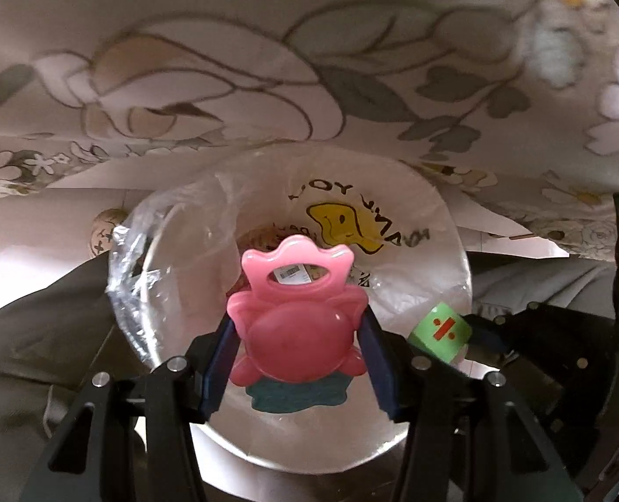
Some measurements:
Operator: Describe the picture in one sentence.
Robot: A black gripper holds a pink plastic toy over a round, pale bin lined with a clear plastic bag, beside flowered fabric.
Operator: Tell me the distance from the viewpoint to the pink frog-shaped toy seen at <298, 324>. Report lengths in mm. Format: JSON
Robot: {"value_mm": 102}
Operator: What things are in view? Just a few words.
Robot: Gripper, pink toy, lined bin, flowered fabric, green block
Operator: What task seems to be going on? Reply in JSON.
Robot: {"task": "holding a pink toy over a plastic-lined bin, perhaps to drop it in or lift it out"}
Operator: Tell me the distance between the plastic bag seen at <424, 241> and the flowered tablecloth seen at <258, 70>. Report lengths in mm. Format: JSON
Robot: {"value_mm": 212}
